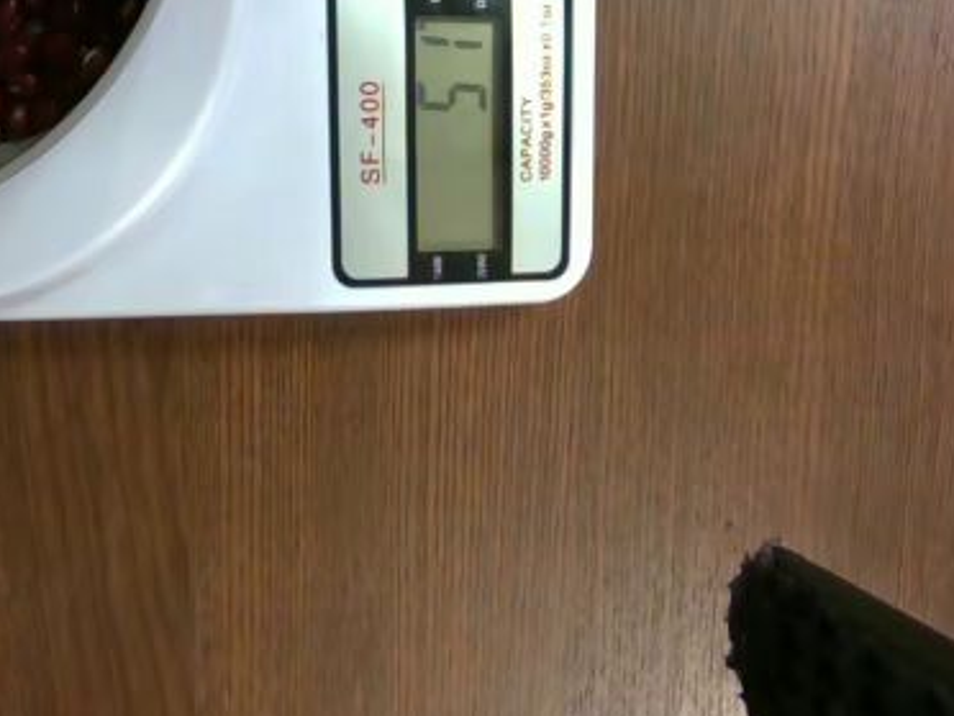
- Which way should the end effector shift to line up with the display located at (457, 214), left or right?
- right
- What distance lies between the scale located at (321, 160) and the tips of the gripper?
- roughly 11.0 cm
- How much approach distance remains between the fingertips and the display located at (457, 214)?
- roughly 11.0 cm
